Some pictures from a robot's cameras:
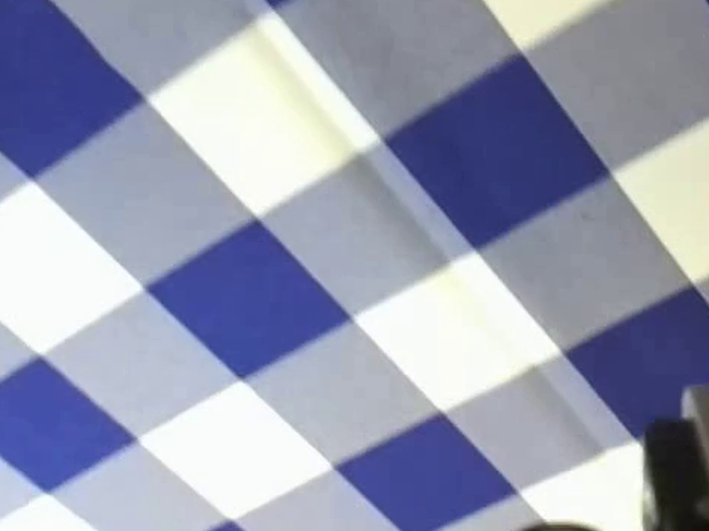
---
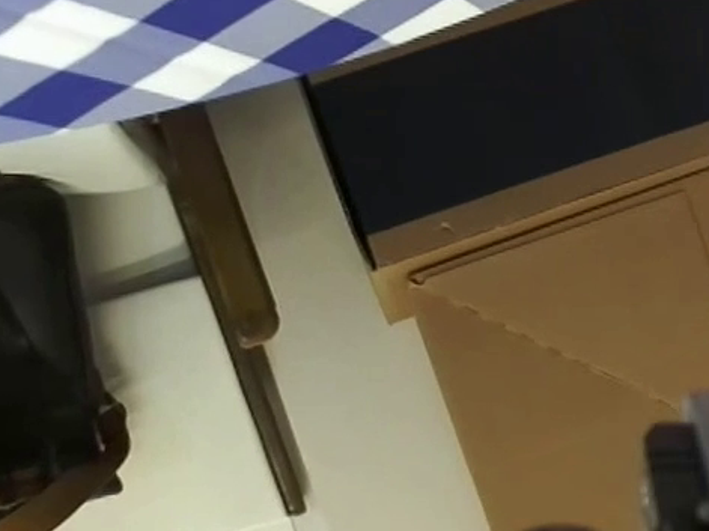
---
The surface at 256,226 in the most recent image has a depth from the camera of 53.8 inches.
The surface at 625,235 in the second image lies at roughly 41.3 inches from the camera.
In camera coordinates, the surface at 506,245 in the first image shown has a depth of 12.0 inches.
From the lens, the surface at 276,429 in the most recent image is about 53.0 inches away.
